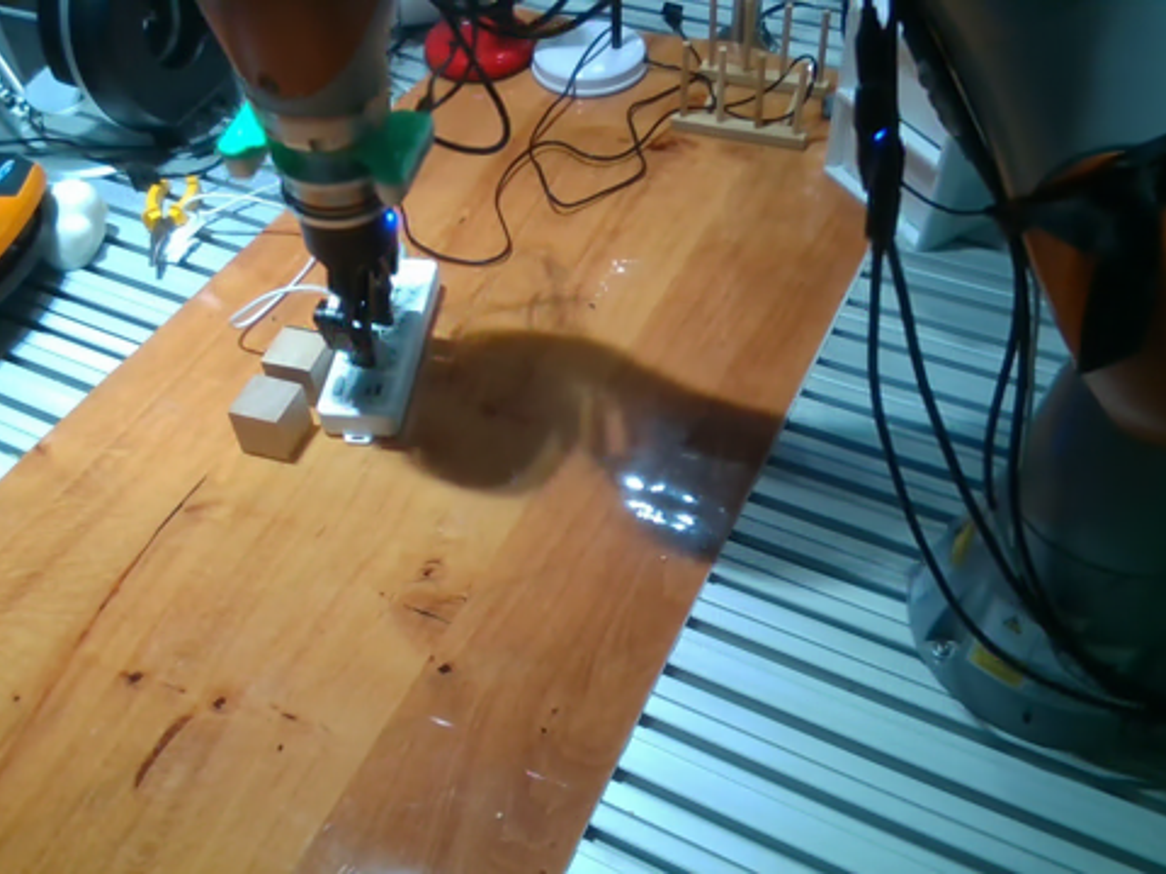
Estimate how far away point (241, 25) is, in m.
0.694
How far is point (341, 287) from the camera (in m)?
0.898
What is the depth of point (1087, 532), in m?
0.660
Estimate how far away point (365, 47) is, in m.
0.732
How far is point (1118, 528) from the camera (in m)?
0.653
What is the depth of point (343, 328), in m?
0.897
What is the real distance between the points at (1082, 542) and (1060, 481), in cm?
3.8
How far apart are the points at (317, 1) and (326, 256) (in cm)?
23.8
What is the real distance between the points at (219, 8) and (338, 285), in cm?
25.5
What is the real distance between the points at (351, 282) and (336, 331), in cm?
4.2
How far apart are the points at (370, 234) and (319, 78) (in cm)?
15.7
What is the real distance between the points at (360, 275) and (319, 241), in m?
0.054
